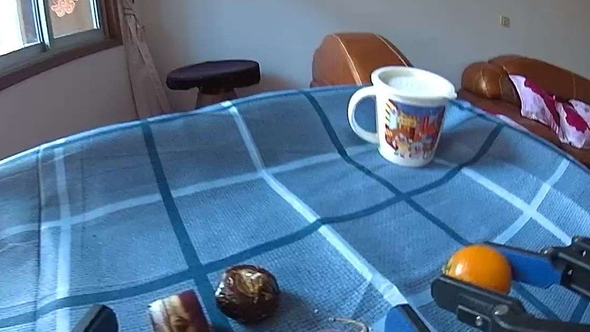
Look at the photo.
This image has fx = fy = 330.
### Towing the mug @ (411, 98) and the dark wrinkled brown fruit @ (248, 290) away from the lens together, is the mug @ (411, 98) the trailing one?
no

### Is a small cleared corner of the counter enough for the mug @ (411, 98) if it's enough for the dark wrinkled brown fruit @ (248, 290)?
no

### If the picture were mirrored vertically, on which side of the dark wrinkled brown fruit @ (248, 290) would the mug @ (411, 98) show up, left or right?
right

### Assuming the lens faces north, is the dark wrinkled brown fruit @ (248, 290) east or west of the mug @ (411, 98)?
west

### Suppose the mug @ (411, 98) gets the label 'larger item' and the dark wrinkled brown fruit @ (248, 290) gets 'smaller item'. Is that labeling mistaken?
no

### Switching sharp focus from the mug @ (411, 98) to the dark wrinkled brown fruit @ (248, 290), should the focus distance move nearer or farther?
nearer

